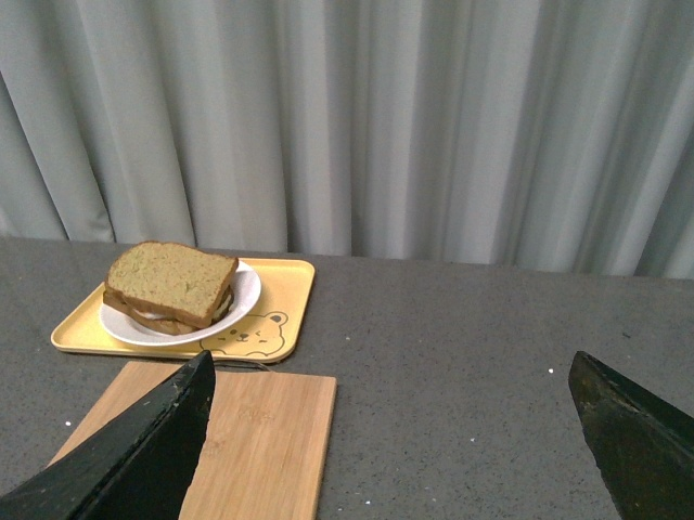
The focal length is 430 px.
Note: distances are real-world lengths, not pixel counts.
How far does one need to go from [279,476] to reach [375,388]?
0.497 feet

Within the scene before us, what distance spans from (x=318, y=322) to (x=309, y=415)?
17.2 cm

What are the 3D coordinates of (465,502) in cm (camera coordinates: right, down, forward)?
(10.0, 20.1, 36.3)

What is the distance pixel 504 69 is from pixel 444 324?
1.153 ft

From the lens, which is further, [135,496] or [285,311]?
[285,311]

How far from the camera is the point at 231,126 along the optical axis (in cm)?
62.5

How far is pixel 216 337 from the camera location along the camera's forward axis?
548 mm

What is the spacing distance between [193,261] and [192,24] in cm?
31.8

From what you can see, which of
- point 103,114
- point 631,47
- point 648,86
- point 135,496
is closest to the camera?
point 135,496

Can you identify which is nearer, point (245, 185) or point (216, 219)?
point (245, 185)

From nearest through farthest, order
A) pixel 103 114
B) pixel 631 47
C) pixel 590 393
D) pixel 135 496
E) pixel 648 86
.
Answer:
1. pixel 135 496
2. pixel 590 393
3. pixel 631 47
4. pixel 648 86
5. pixel 103 114

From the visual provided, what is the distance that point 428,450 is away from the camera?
40.6 cm

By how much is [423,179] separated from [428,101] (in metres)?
0.118

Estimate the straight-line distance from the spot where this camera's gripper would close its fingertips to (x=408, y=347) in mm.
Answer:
445

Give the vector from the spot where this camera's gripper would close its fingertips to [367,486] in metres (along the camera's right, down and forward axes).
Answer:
(0.009, 0.171, 0.275)

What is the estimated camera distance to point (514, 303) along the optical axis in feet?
2.030

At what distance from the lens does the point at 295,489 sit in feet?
1.135

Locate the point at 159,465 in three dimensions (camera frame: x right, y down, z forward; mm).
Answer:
(-33, 35, 76)

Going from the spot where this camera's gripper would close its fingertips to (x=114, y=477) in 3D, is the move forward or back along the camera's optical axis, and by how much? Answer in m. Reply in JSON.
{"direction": "back", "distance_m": 0.036}

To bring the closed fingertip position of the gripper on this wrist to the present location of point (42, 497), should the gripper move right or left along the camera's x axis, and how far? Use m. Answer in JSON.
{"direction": "left", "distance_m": 0.050}

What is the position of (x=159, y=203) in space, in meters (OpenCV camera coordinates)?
(-0.309, -0.103, 0.709)

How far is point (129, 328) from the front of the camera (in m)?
0.518

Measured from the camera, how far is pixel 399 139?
0.643m

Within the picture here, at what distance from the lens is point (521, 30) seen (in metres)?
0.546

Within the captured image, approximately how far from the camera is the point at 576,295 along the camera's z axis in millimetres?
639

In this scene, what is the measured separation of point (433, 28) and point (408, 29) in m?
0.033
